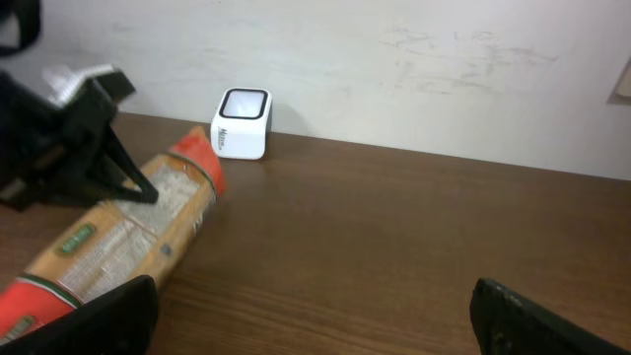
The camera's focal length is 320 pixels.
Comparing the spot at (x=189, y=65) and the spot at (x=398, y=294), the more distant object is the spot at (x=189, y=65).
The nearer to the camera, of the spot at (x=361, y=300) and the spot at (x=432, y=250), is the spot at (x=361, y=300).
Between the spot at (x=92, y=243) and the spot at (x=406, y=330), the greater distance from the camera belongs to the spot at (x=406, y=330).
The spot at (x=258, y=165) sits 53.4 cm from the camera.
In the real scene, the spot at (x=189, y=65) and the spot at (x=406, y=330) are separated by 60.3 cm, point to point.
